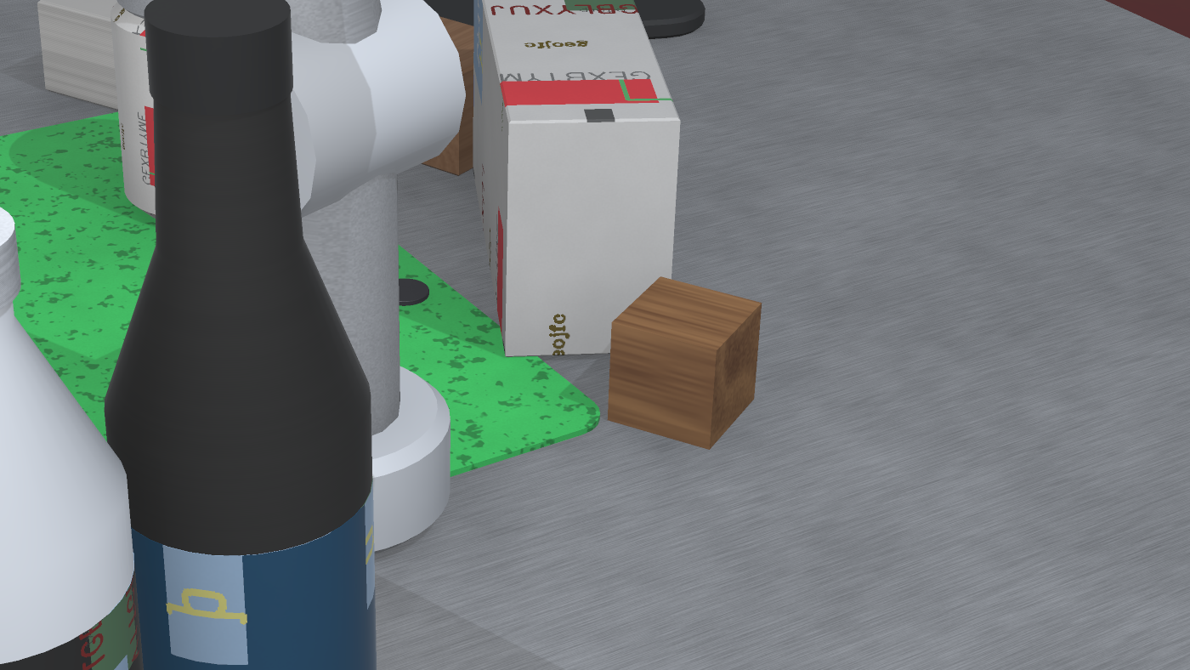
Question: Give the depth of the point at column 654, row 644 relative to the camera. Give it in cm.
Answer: 64.5 cm

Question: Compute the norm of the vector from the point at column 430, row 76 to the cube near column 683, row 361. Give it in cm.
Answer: 15.3 cm

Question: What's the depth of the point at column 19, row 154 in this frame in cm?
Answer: 92.6 cm

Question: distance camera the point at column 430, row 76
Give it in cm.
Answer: 62.8 cm

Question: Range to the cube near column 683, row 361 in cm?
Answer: 73.0 cm

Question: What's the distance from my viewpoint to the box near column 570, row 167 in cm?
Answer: 75.3 cm

